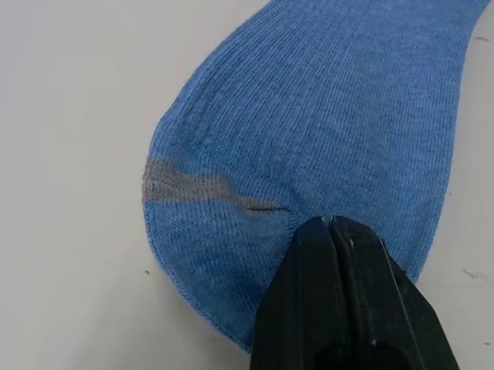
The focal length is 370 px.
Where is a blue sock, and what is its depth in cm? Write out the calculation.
Pixel: (319, 113)
Opposite edges: (172, 106), (447, 177)
Span in pixels = √((447 - 172)² + (177 - 106)²) = 284 px
Actual span ≈ 8.1 cm
Depth = focal length · actual span / span in pixels = 370 · 8.1 / 284 = 10.6 cm
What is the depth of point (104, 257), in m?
0.103
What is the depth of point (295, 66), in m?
0.122
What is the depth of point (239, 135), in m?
0.107
